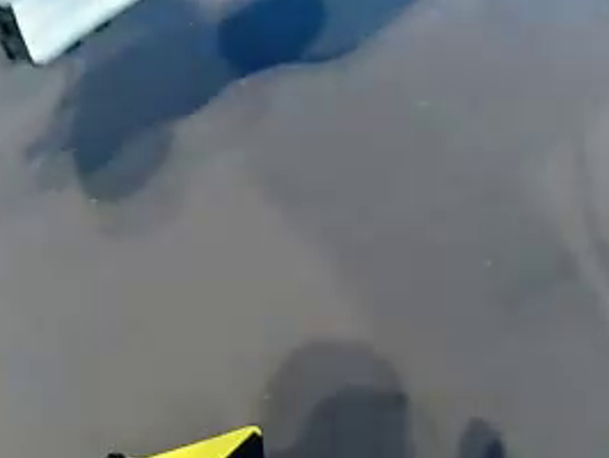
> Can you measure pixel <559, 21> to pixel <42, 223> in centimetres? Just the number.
40.1
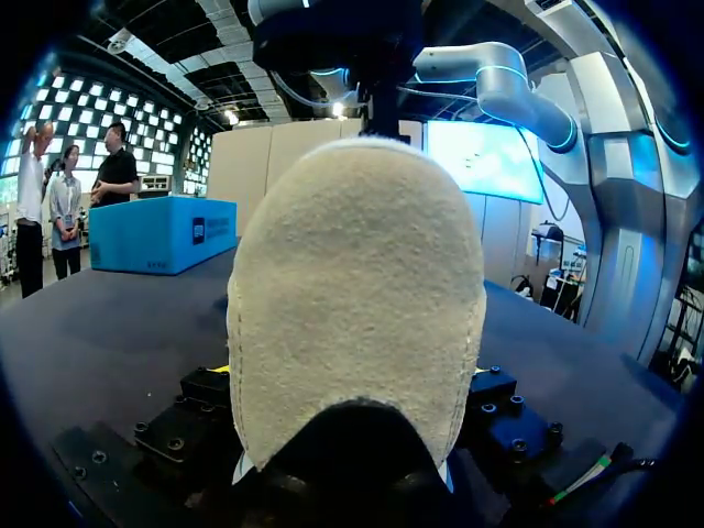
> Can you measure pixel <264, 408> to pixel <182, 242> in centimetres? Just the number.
42.8
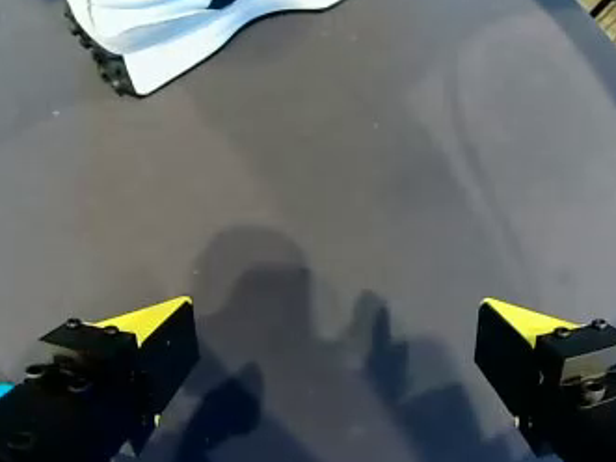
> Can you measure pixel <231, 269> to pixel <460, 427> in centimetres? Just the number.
18.4
